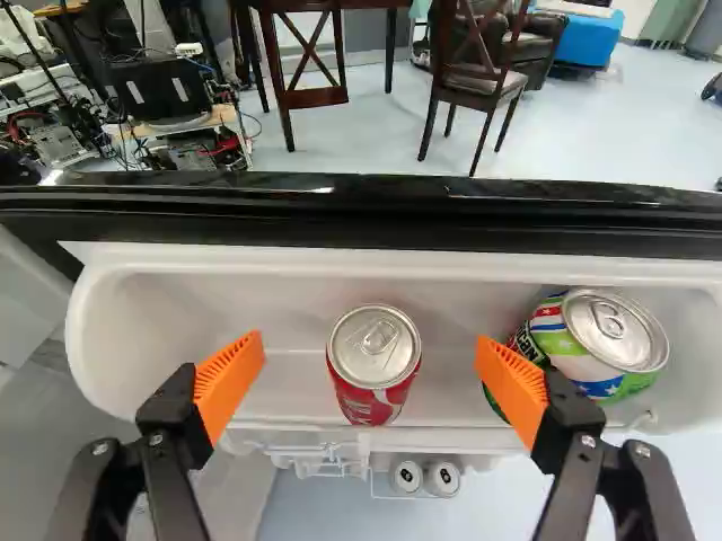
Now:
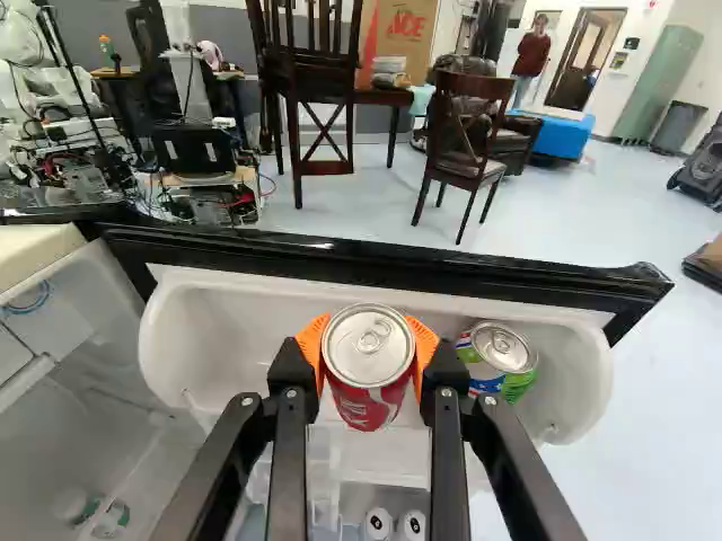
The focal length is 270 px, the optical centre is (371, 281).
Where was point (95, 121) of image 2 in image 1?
[49, 70]
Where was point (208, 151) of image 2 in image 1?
[176, 89]
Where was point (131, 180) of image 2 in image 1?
[103, 136]
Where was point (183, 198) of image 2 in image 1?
[161, 151]
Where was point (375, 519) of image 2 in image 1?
[404, 471]
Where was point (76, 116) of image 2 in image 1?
[28, 67]
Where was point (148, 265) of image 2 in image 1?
[62, 244]
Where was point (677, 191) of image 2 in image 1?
[712, 101]
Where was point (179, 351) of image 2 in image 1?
[139, 362]
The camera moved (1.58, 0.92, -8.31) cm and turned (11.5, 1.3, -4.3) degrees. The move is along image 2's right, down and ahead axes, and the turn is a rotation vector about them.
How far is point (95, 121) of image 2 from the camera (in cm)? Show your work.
In image 1: (49, 70)
Lens distortion: too large to triangulate
Depth ≈ 154.7 cm
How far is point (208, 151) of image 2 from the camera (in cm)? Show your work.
In image 1: (176, 89)
Lens distortion: small
With the camera's turn undone = (176, 89) rotated by (-11.5, -1.3, 4.3) degrees = (201, 147)
Shift in x = 201 - 208 = -7 px, too small to triangulate
Depth ≈ 126.2 cm
